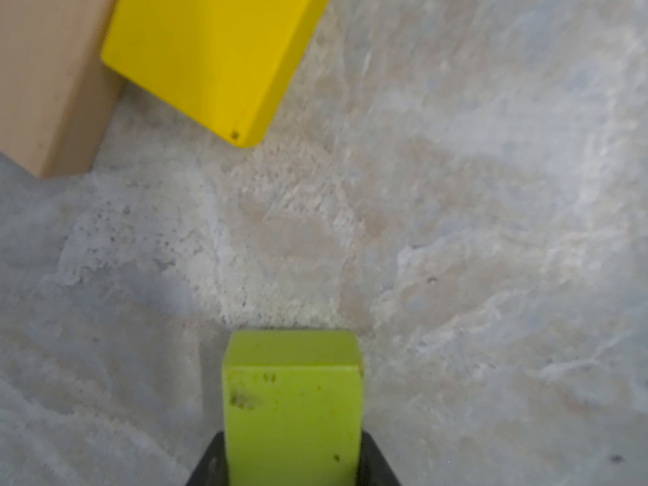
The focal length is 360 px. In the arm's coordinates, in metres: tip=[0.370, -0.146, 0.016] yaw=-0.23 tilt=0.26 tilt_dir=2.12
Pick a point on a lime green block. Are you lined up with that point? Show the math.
Lime green block: at (290, 403)
Where the gripper would land: (294, 446)
Gap right in the picture: about 0.002 m
Gap up in the picture: about 0.023 m
Picture right, in the arm's axes = (cos(yaw), sin(yaw)) = (cos(-0.23), sin(-0.23)) = (0.974, -0.228)
Picture up, in the arm's axes = (-sin(yaw), cos(yaw)) = (0.228, 0.974)
Move = gap right * picture right + gap up * picture up = 0.002 * (0.974, -0.228) + 0.023 * (0.228, 0.974) = (0.007, 0.022) m
New position = tip + move = (0.370, -0.146) + (0.007, 0.022) = (0.377, -0.124) m
Length of the move = sqrt(0.007^2 + 0.022^2) = 0.023 m
Lined up (within 0.02 m)? 0.023 >= 0.02, so no
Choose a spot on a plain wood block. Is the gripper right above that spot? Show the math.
Plain wood block: at (23, 39)
Where the gripper would land: (294, 446)
Gap right in the picture: about -0.048 m
Gap up in the picture: about 0.089 m
Picture right, in the arm's axes = (cos(yaw), sin(yaw)) = (cos(-0.23), sin(-0.23)) = (0.974, -0.228)
Picture up, in the arm's axes = (-sin(yaw), cos(yaw)) = (0.228, 0.974)
Move = gap right * picture right + gap up * picture up = -0.048 * (0.974, -0.228) + 0.089 * (0.228, 0.974) = (-0.026, 0.098) m
New position = tip + move = (0.370, -0.146) + (-0.026, 0.098) = (0.344, -0.048) m
Length of the move = sqrt((-0.026)^2 + 0.098^2) = 0.101 m
Lined up (within 0.02 m)? 0.101 >= 0.02, so no
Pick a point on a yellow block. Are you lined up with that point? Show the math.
Yellow block: at (225, 17)
Where the gripper would land: (294, 446)
Gap right in the picture: about -0.009 m
Gap up in the picture: about 0.091 m
Picture right, in the arm's axes = (cos(yaw), sin(yaw)) = (cos(-0.23), sin(-0.23)) = (0.974, -0.228)
Picture up, in the arm's axes = (-sin(yaw), cos(yaw)) = (0.228, 0.974)
Move = gap right * picture right + gap up * picture up = -0.009 * (0.974, -0.228) + 0.091 * (0.228, 0.974) = (0.012, 0.091) m
New position = tip + move = (0.370, -0.146) + (0.012, 0.091) = (0.382, -0.055) m
Length of the move = sqrt(0.012^2 + 0.091^2) = 0.092 m
Lined up (within 0.02 m)? 0.092 >= 0.02, so no
